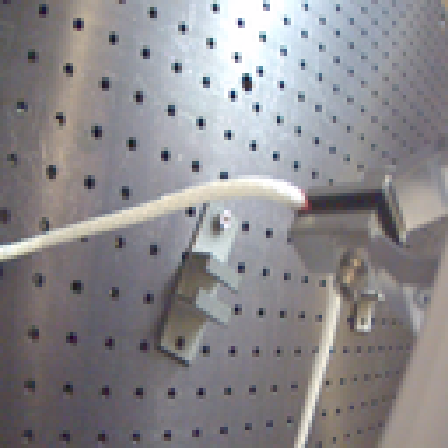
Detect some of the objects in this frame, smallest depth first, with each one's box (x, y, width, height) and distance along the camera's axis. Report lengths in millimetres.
1. gray metal bracket: [161, 203, 81, 161], 235 mm
2. gray metal bracket: [354, 290, 31, 42], 381 mm

